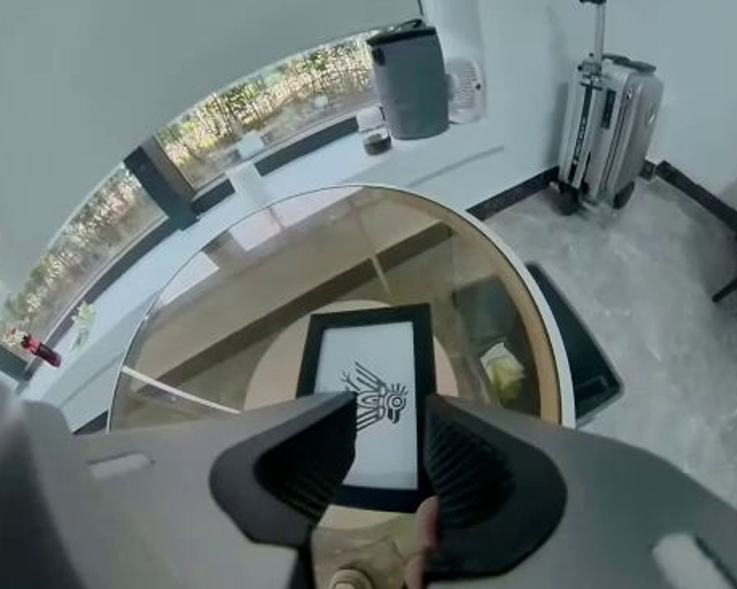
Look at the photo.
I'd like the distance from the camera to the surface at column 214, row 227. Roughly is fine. About 24 inches.
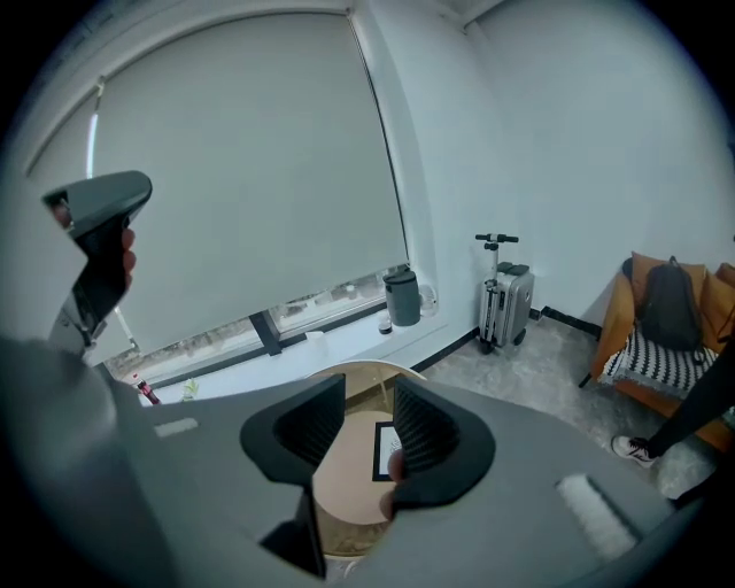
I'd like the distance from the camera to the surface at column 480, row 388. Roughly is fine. About 32 inches.
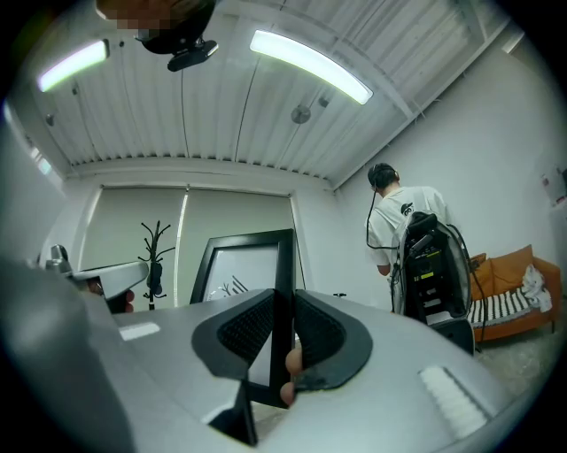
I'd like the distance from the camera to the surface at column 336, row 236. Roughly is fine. About 88 inches.
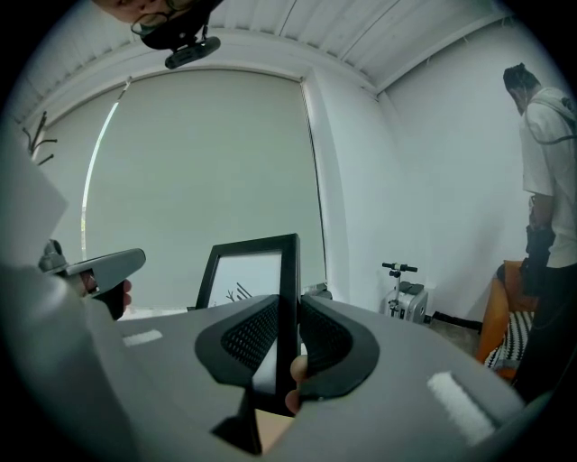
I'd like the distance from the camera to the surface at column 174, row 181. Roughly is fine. About 24 inches.
